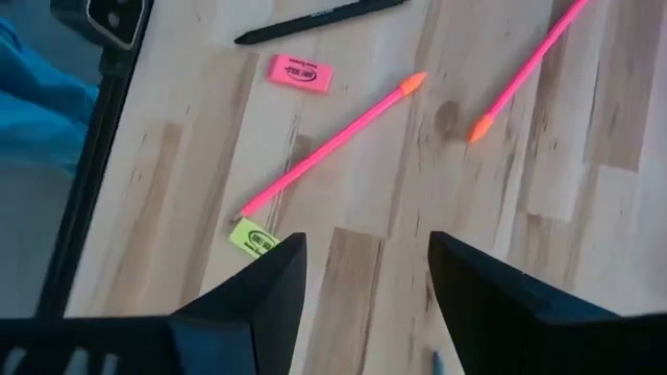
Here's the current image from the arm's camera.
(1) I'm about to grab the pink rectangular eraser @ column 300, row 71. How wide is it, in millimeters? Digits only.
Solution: 21
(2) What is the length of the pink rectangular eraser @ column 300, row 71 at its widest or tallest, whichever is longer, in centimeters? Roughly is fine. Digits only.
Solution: 5
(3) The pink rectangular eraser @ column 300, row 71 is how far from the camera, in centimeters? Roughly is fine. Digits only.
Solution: 26
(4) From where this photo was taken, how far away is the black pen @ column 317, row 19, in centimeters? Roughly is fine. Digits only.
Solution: 26
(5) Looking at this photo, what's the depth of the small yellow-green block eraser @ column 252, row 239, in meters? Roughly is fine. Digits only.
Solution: 0.25
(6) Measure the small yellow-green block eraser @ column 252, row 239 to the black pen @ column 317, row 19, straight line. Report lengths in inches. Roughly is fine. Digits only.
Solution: 7
